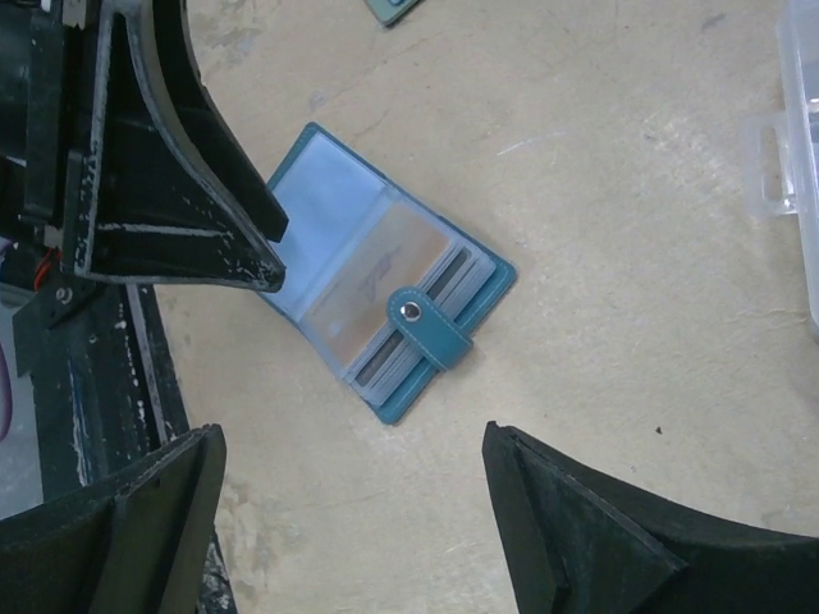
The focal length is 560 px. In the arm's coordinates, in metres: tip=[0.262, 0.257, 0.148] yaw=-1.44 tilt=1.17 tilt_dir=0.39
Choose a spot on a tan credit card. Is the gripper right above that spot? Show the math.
Tan credit card: at (406, 242)
Spot straight below the gripper: (501, 481)
Error right in the image ≈ -0.033 m
Error up in the image ≈ 0.122 m
Image right, in the arm's axes = (cos(yaw), sin(yaw)) = (cos(-1.44), sin(-1.44)) = (0.130, -0.991)
Image up, in the arm's axes = (-sin(yaw), cos(yaw)) = (0.991, 0.130)
Move = error right · image right + error up · image up = -0.033 · (0.130, -0.991) + 0.122 · (0.991, 0.130) = (0.117, 0.049) m
Target = tip + move = (0.262, 0.257) + (0.117, 0.049) = (0.379, 0.306) m
Distance to move = √(0.117² + 0.049²) = 0.127 m
Lined up (within 0.02 m)? 0.127 ≥ 0.02, so no
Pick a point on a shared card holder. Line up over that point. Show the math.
Shared card holder: at (394, 284)
Spot straight below the gripper: (501, 481)
Error right in the image ≈ -0.039 m
Error up in the image ≈ 0.099 m
Image right, in the arm's axes = (cos(yaw), sin(yaw)) = (cos(-1.44), sin(-1.44)) = (0.130, -0.991)
Image up, in the arm's axes = (-sin(yaw), cos(yaw)) = (0.991, 0.130)
Move = error right · image right + error up · image up = -0.039 · (0.130, -0.991) + 0.099 · (0.991, 0.130) = (0.093, 0.052) m
Target = tip + move = (0.262, 0.257) + (0.093, 0.052) = (0.355, 0.309) m
Distance to move = √(0.093² + 0.052²) = 0.107 m
Lined up before moving (within 0.02 m)? 0.107 ≥ 0.02, so no
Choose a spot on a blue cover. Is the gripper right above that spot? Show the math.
Blue cover: at (312, 256)
Spot straight below the gripper: (501, 481)
Error right in the image ≈ -0.096 m
Error up in the image ≈ 0.132 m
Image right, in the arm's axes = (cos(yaw), sin(yaw)) = (cos(-1.44), sin(-1.44)) = (0.130, -0.991)
Image up, in the arm's axes = (-sin(yaw), cos(yaw)) = (0.991, 0.130)
Move = error right · image right + error up · image up = -0.096 · (0.130, -0.991) + 0.132 · (0.991, 0.130) = (0.118, 0.112) m
Target = tip + move = (0.262, 0.257) + (0.118, 0.112) = (0.380, 0.369) m
Distance to move = √(0.118² + 0.112²) = 0.163 m
Lined up (within 0.02 m)? 0.163 ≥ 0.02, so no
